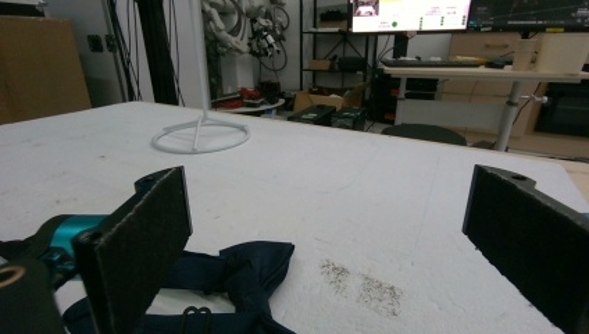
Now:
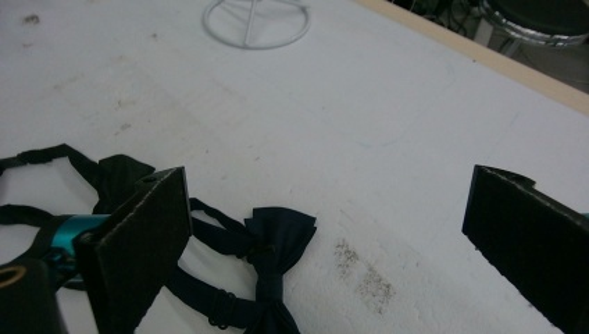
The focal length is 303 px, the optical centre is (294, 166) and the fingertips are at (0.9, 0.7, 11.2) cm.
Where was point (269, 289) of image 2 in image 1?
[253, 303]
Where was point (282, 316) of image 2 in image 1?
[275, 329]
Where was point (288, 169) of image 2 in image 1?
[252, 218]
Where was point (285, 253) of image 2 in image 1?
[265, 275]
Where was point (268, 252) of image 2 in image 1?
[246, 266]
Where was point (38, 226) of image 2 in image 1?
out of view
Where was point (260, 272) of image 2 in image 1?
[237, 295]
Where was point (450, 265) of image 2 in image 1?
[445, 257]
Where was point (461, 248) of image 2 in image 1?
[447, 242]
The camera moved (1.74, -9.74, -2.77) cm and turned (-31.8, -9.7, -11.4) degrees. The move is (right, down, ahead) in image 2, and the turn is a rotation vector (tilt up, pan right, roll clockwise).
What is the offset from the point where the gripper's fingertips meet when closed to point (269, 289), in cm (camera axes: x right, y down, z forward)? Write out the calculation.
Match in image 1: (253, 303)
Lens distortion: small
Without the rotation = (253, 303) rotated by (31.8, 9.7, 11.4) degrees = (299, 122)
Disparity in y = 122 − 289 = -167 px
Pixels from centre = 122 − 166 = -44 px
Depth = (focal length × move down − pixels from centre × move ahead) ÷ disparity = (303 × (-9.74) − (-44) × (-2.77)) ÷ (-167) = (-2951.22 − 121.88) ÷ (-167) = -3073.1 ÷ (-167) = 18.4 cm
Right of the camera = (x − centre x) × depth ÷ focal length = (269 − 294) × 18.4 ÷ 303 = -1.5 cm
Down from the camera = (y − centre y) × depth ÷ focal length = (289 − 166) × 18.4 ÷ 303 = 7.5 cm
From the fingertips = (right, down, depth) − fingertips = (-1.5, 7.5, 18.4) − (0.9, 0.7, 11.2) = (-2.4, 6.8, 7.2) cm
Between the fingers? no
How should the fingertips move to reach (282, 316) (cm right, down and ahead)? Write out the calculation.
Match in image 1: (275, 329)
Lens distortion: small
Without the rotation = (275, 329) rotated by (31.8, 9.7, 11.4) degrees = (314, 147)
Disparity in y = 147 − 316 = -169 px
Pixels from centre = 147 − 166 = -19 px
Depth = (focal length × move down − pixels from centre × move ahead) ÷ disparity = (303 × (-9.74) − (-19) × (-2.77)) ÷ (-169) = (-2951.22 − 52.63) ÷ (-169) = -3003.85 ÷ (-169) = 17.8 cm
Right of the camera = (x − centre x) × depth ÷ focal length = (282 − 294) × 17.8 ÷ 303 = -0.7 cm
Down from the camera = (y − centre y) × depth ÷ focal length = (316 − 166) × 17.8 ÷ 303 = 8.8 cm
From the fingertips = (right, down, depth) − fingertips = (-0.7, 8.8, 17.8) − (0.9, 0.7, 11.2) = (-1.6, 8.1, 6.6) cm
Between the fingers? no
